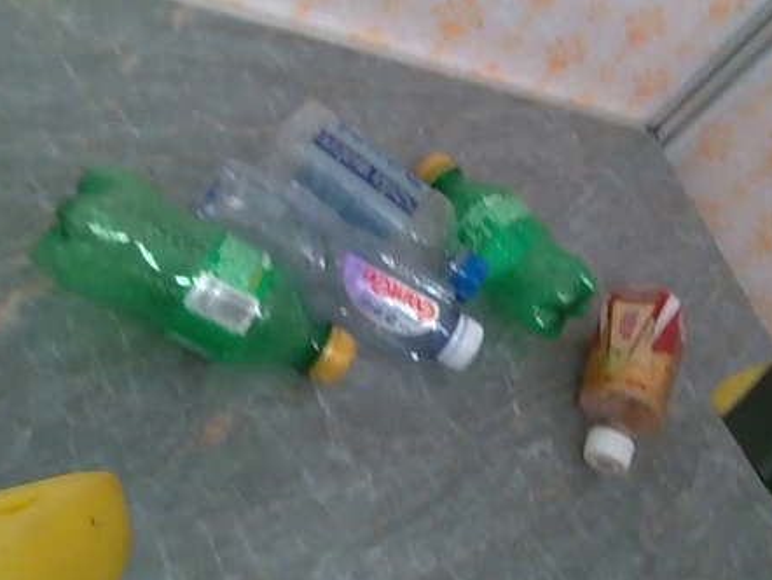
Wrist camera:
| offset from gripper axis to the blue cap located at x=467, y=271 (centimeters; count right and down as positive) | [1, 13] |
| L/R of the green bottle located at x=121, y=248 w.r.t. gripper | left |
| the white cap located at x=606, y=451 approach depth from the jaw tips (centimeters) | 27 |
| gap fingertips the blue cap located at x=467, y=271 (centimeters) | 35 |
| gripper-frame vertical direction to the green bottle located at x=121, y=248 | down |
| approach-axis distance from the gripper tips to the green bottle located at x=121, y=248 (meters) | 0.21 |
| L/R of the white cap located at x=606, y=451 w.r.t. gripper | right |
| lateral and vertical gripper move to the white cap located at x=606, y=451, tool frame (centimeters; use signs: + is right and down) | [10, 23] |
